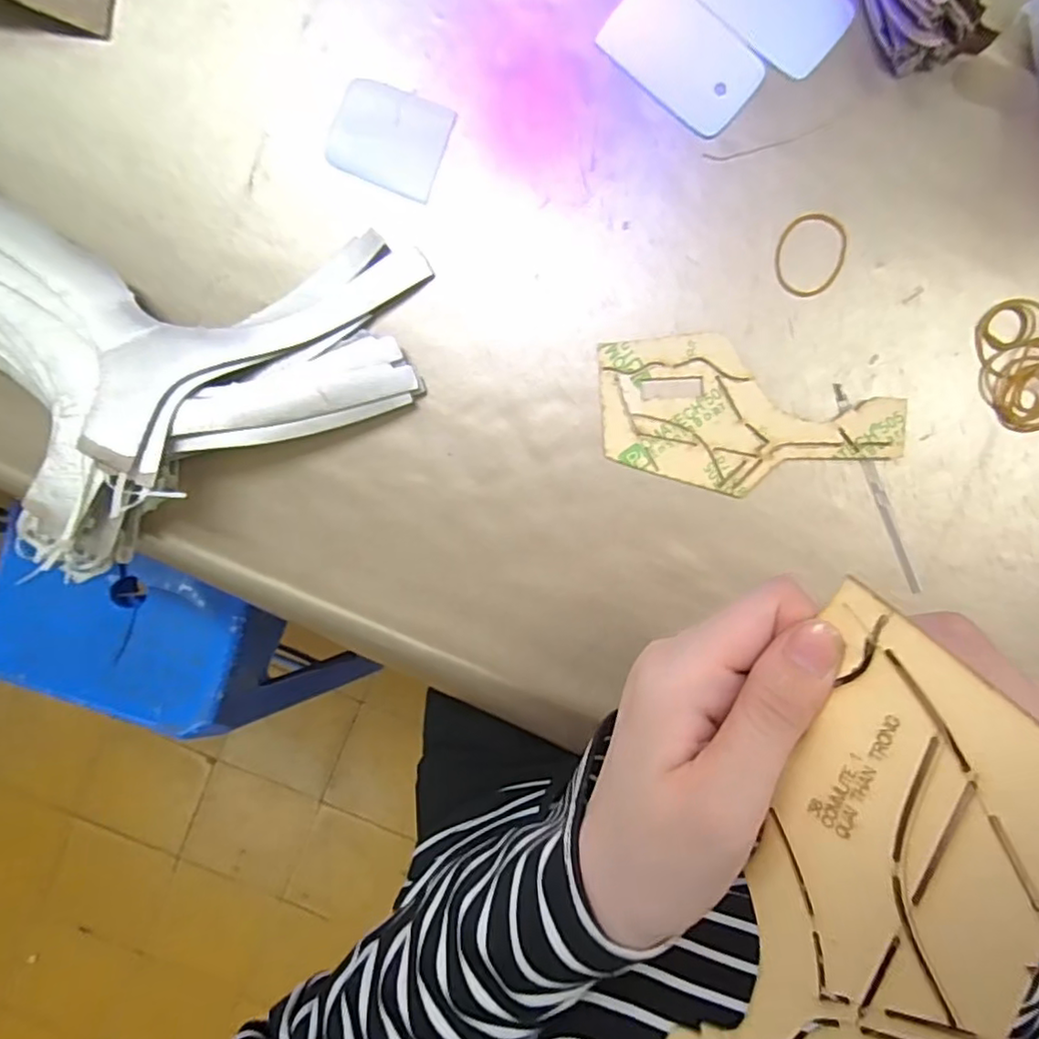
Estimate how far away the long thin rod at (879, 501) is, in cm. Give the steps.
Edge pixels: (834, 383), (918, 593)
Physical size ≈ 12.8 cm
Apparent size = √((918 − 834)² + (593 − 383)²) = 226 px
Focal length ≈ 620 px
Distance from the camera = focal length × physical size / apparent size = 620 × 12.8 / 226 = 35.1 cm
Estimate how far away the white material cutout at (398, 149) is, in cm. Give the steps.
Edge pixels: (333, 119), (442, 157)
Physical size ≈ 6.3 cm
Apparent size = √((442 − 333)² + (157 − 119)²) = 115 px
Distance from the camera = focal length × physical size / apparent size = 620 × 6.3 / 115 = 34.0 cm
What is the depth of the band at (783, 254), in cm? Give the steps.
Edge pixels: (810, 212), (810, 299)
Physical size ≈ 4.8 cm
Apparent size = 299 − 212 = 87 px
Distance from the camera = focal length × physical size / apparent size = 620 × 4.8 / 87 = 34.2 cm
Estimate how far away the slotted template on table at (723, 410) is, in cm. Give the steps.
Edge pixels: (596, 364), (903, 451)
Physical size ≈ 17.8 cm
Apparent size = √((903 − 596)² + (451 − 364)²) = 319 px
Distance from the camera = focal length × physical size / apparent size = 620 × 17.8 / 319 = 34.6 cm
